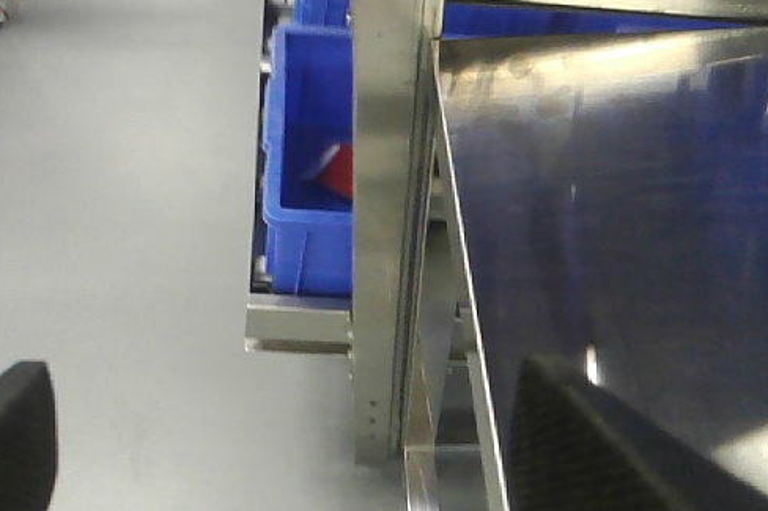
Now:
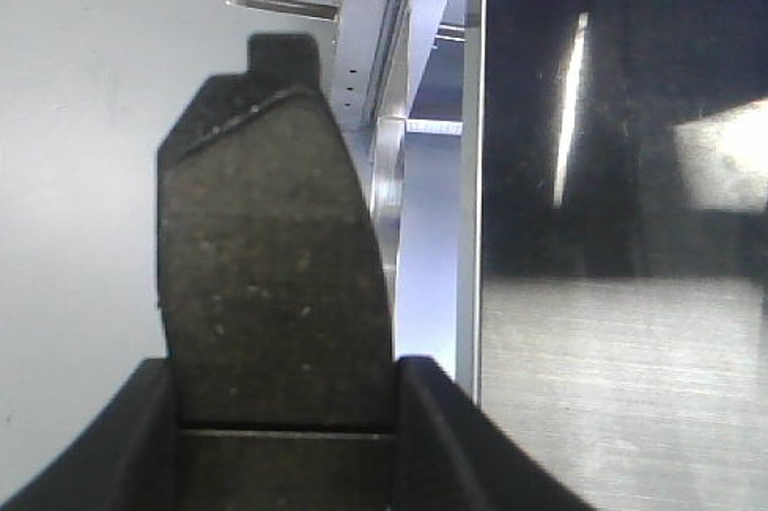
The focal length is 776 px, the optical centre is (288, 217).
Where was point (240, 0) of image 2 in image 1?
[258, 345]
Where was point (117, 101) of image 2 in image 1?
[140, 453]
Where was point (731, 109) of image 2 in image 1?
[740, 429]
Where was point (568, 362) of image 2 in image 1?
out of view
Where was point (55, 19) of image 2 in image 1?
[82, 377]
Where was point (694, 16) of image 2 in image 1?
[680, 343]
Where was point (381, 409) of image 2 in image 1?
moved
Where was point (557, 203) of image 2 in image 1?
out of view
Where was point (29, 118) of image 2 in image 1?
hidden
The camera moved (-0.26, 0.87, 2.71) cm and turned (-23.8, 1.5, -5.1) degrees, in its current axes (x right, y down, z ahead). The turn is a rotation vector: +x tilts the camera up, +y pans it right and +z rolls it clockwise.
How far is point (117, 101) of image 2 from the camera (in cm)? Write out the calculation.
Same point in image 1: (140, 453)
Lens distortion: small
Corrected for the turn = (140, 453) rotated by (23.8, -1.5, 5.1) degrees = (118, 110)
Parallax in y = 110 - 101 = 9 px, too small to triangulate
Depth ≈ 118.7 cm
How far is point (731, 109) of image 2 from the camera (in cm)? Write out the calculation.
Same point in image 1: (740, 429)
Lens distortion: small
Corrected for the turn = (740, 429) rotated by (23.8, -1.5, 5.1) degrees = (693, 137)
Parallax in x = 693 - 731 = -38 px
Pixels from centre = 693 - 288 = 405 px
Depth = (focal length · move right - pixels from centre · move ahead) / parallax = (776 · (-0.26) - 405 · 2.71) / (-38) = (-201.76 - 1097.55) / (-38) = -1299.31 / (-38) = 34.2 cm
